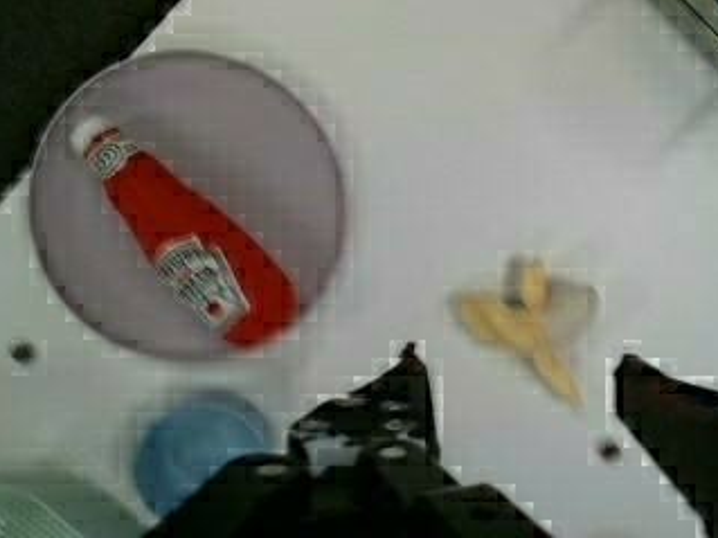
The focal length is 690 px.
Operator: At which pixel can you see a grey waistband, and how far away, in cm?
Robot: not visible
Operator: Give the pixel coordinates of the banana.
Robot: column 525, row 318
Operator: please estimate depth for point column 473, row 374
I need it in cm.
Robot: 56.8 cm
